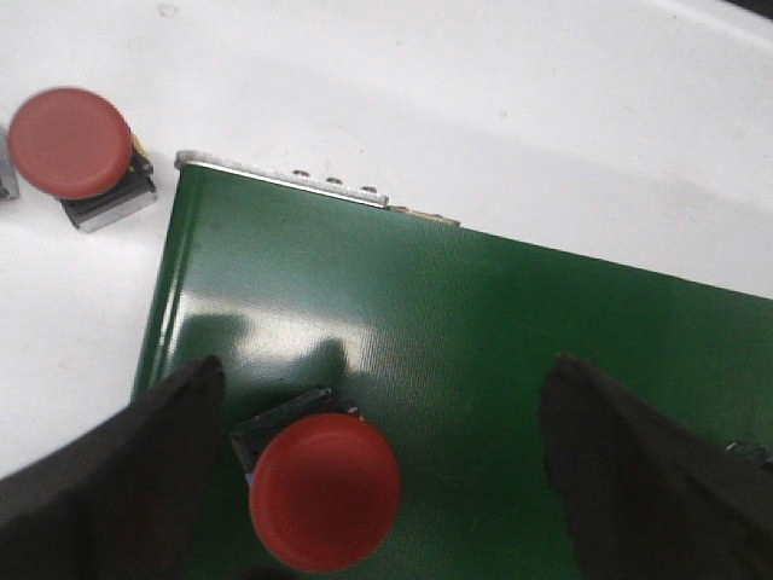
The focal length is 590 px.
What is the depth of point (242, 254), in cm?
21.8
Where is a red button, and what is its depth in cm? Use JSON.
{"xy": [323, 488], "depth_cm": 15.3}
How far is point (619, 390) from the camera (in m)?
0.098
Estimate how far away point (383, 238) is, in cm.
23.4
